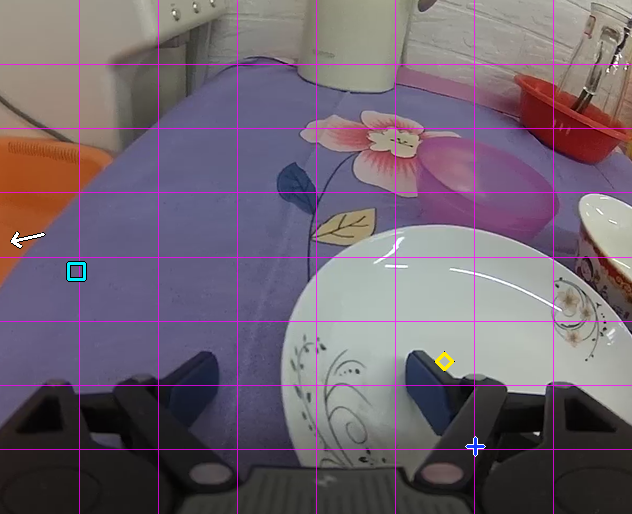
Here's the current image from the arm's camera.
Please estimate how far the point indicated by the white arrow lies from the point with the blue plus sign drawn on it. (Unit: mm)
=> 565
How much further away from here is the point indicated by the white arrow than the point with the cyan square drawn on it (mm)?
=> 232
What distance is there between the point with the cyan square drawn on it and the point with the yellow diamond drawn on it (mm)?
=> 190
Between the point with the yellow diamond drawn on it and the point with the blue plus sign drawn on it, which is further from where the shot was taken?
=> point with the yellow diamond drawn on it
